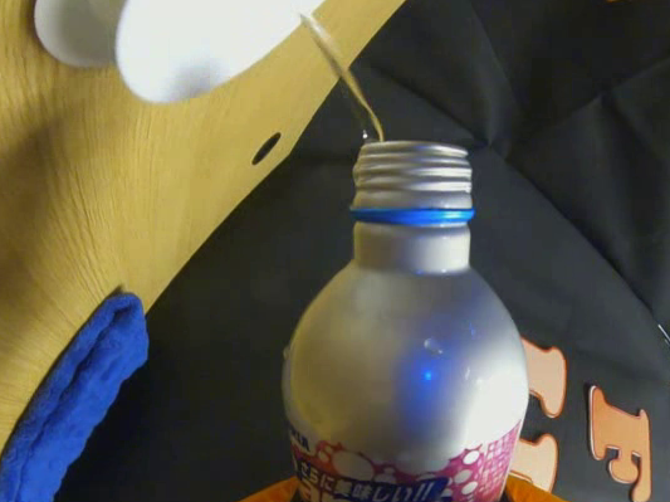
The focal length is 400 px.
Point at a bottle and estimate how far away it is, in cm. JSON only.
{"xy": [405, 356], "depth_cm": 7.8}
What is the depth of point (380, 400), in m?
0.077
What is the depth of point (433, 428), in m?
0.077
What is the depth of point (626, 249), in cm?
75.3
